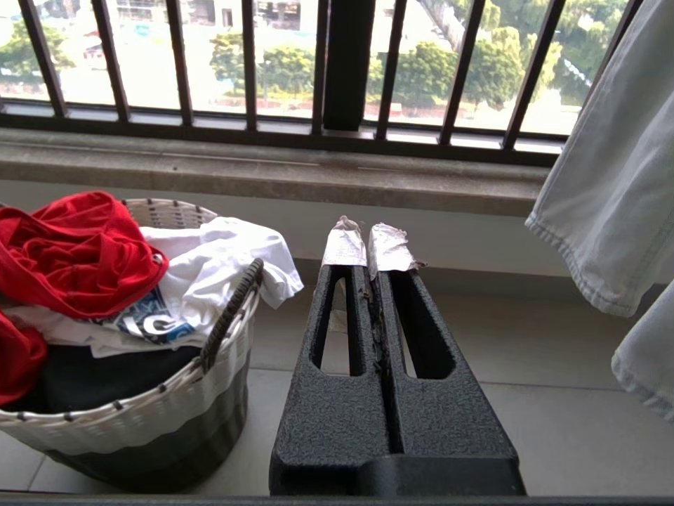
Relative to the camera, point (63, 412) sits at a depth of 460 millimeters.
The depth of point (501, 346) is 957 millimeters.
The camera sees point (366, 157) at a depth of 932 millimeters.
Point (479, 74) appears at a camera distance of 870 millimeters.
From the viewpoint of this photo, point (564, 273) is 1017 millimeters away.
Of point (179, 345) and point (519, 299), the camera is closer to point (179, 345).
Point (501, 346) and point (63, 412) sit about 794 millimeters from each other.
